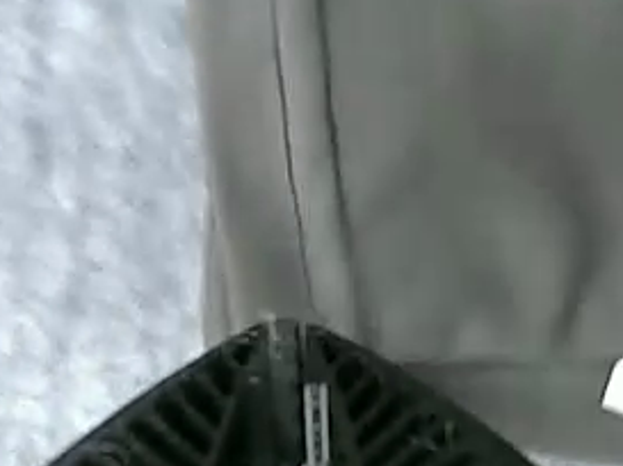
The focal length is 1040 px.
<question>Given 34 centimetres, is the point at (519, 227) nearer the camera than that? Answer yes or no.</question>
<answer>Yes.</answer>
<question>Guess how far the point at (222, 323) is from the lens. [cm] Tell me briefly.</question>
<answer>Maybe 16.7 centimetres.</answer>
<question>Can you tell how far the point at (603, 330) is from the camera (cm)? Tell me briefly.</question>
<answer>16.1 centimetres.</answer>
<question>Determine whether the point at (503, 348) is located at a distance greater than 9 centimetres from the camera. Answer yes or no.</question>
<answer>Yes.</answer>
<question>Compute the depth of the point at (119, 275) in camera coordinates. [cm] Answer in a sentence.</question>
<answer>The depth is 16.7 centimetres.</answer>
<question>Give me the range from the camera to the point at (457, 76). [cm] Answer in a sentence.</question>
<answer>The depth is 15.4 centimetres.</answer>
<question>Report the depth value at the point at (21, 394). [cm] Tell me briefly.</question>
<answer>Roughly 17.4 centimetres.</answer>
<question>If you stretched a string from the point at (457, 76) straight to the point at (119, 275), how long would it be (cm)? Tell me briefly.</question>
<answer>Straight line: 6.2 centimetres.</answer>
